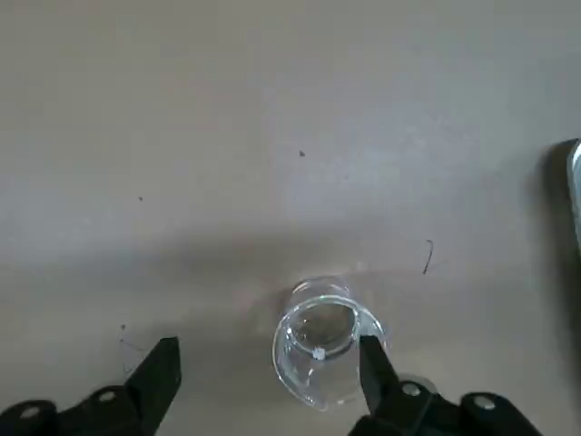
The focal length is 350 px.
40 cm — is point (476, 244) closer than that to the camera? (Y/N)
Y.

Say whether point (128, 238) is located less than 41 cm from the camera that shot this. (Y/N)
Y.

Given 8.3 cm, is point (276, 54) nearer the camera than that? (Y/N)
N.

